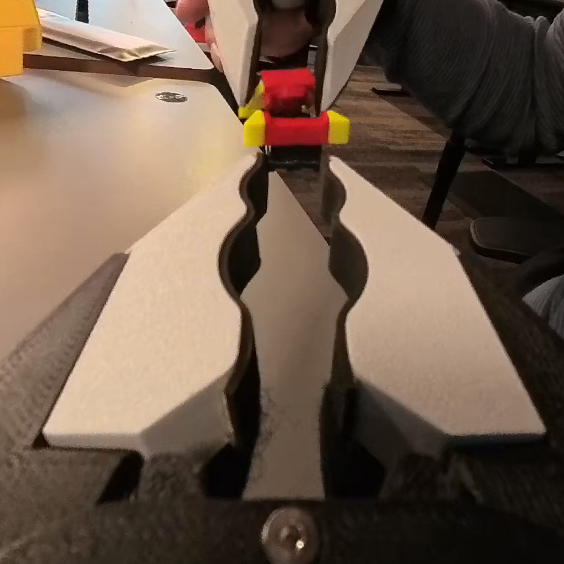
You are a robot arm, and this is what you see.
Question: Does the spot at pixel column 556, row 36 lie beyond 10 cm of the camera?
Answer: yes

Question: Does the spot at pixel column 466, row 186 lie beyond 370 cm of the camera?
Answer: no

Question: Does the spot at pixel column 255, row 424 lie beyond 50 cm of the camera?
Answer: no

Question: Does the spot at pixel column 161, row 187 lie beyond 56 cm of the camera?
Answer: no

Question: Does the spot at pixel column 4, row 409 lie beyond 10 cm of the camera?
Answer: no

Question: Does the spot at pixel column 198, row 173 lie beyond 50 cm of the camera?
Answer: no

